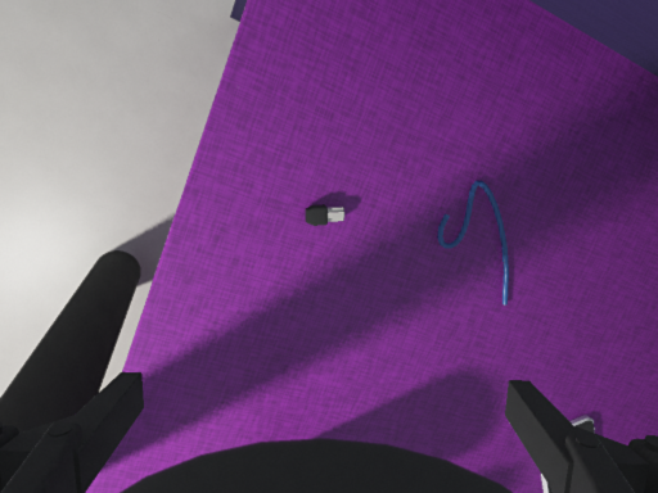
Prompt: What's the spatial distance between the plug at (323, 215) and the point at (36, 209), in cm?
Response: 76.4

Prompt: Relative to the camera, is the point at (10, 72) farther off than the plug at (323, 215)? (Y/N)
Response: Y

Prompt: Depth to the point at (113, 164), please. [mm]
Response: 957

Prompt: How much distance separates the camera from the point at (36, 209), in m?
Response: 0.943

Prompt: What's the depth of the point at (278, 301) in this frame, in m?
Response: 0.442

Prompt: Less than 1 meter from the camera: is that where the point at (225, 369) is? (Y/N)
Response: Y

